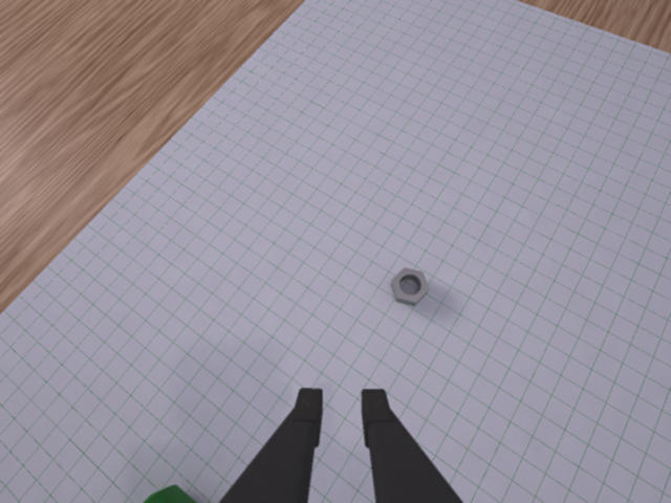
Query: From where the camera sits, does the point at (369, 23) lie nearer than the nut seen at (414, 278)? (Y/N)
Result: N
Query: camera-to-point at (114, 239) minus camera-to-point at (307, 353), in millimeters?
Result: It's 37 millimetres farther away.
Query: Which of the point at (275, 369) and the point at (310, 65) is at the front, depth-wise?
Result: The point at (275, 369) sits closer.
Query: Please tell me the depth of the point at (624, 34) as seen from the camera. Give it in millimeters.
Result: 290 millimetres.
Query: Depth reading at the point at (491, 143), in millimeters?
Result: It's 262 millimetres away.
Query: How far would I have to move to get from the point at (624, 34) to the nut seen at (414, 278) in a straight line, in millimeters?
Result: Roughly 264 millimetres.
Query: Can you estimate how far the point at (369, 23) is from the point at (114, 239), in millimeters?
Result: Approximately 263 millimetres.
